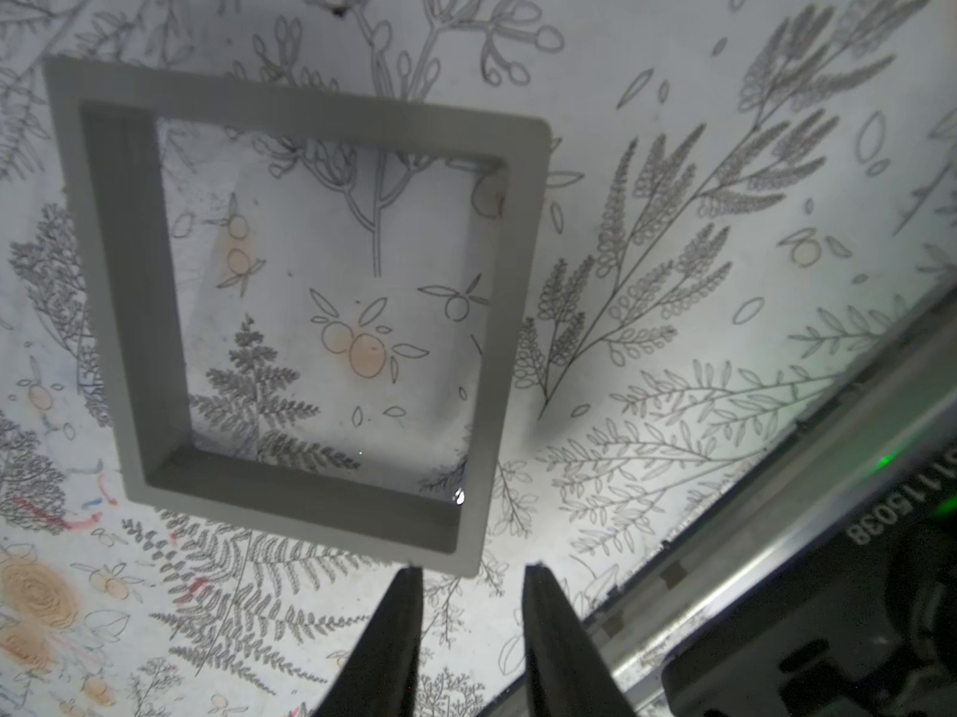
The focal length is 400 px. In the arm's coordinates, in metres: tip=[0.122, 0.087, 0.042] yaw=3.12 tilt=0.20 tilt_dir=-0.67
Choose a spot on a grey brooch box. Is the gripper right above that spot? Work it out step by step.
Grey brooch box: pixel (109, 100)
Spot straight below the gripper: (484, 536)
Error right in the picture ≈ -0.083 m
Error up in the picture ≈ 0.099 m
Picture right, in the arm's axes = (cos(yaw), sin(yaw)) = (cos(3.12), sin(3.12)) = (-1.000, 0.022)
Picture up, in the arm's axes = (-sin(yaw), cos(yaw)) = (-0.022, -1.000)
Move = error right × picture right + error up × picture up = -0.083 × (-1.000, 0.022) + 0.099 × (-0.022, -1.000) = (0.081, -0.101) m
Goal = tip + move = (0.122, 0.087) + (0.081, -0.101) = (0.203, -0.014) m
Distance to move = √(0.081² + (-0.101)²) = 0.129 m
Lined up (within 0.02 m)? 0.129 ≥ 0.02, so no
